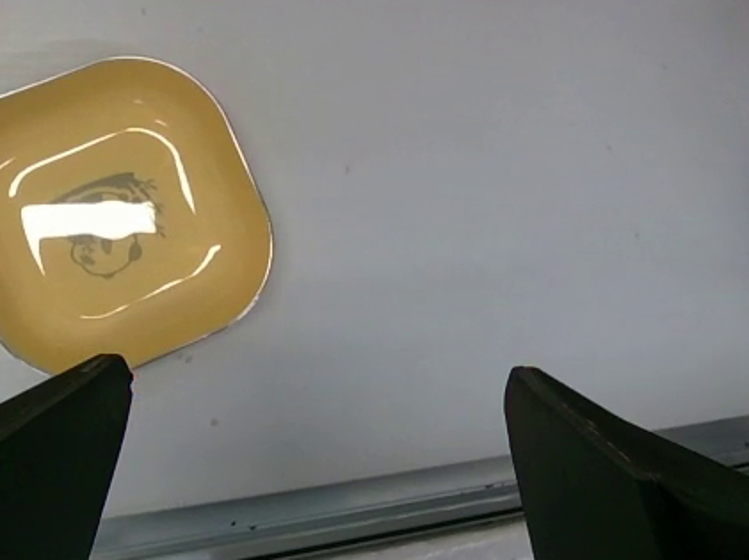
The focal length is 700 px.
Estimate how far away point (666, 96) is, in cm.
47.6
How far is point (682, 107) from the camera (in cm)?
48.1
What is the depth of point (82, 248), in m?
0.362
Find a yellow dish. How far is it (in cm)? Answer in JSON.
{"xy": [102, 217], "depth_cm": 36.5}
